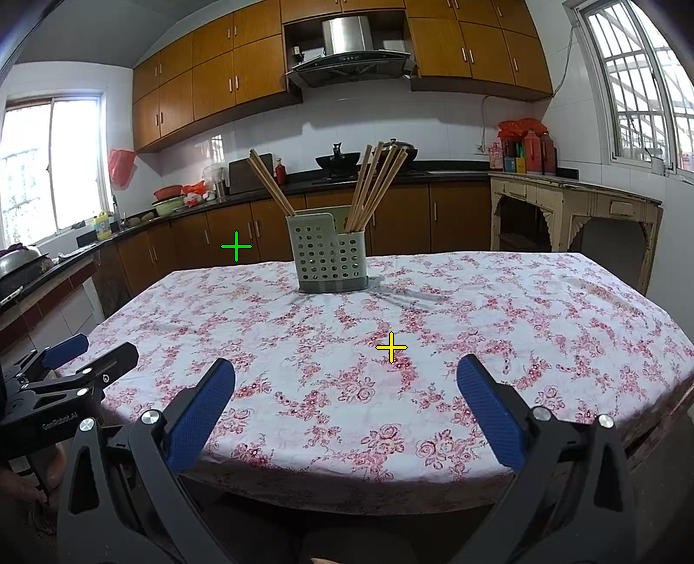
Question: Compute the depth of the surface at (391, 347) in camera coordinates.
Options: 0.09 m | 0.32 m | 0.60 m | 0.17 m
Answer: 0.32 m

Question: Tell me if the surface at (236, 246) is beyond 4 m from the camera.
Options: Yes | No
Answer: No

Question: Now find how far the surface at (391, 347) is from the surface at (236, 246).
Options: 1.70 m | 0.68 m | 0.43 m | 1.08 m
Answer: 1.70 m

